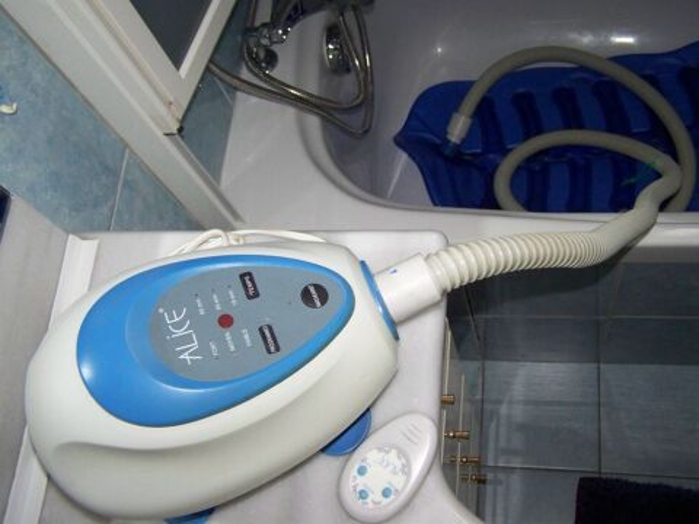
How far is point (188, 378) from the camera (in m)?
0.465
